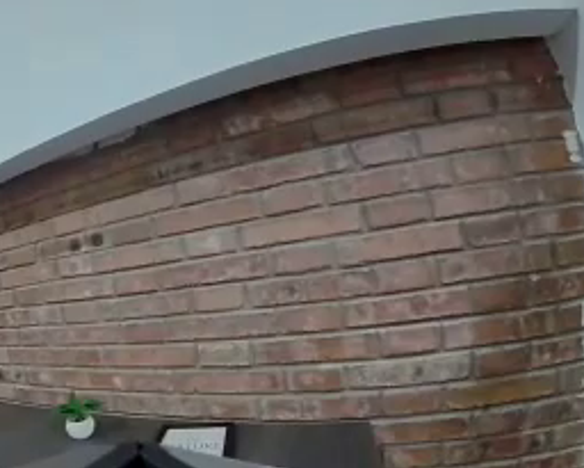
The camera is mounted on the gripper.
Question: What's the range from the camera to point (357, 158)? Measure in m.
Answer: Approximately 0.689 meters.

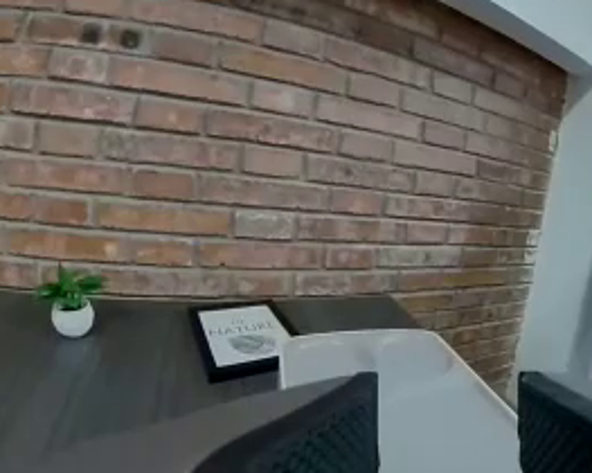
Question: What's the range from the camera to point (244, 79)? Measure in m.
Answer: Approximately 0.600 meters.

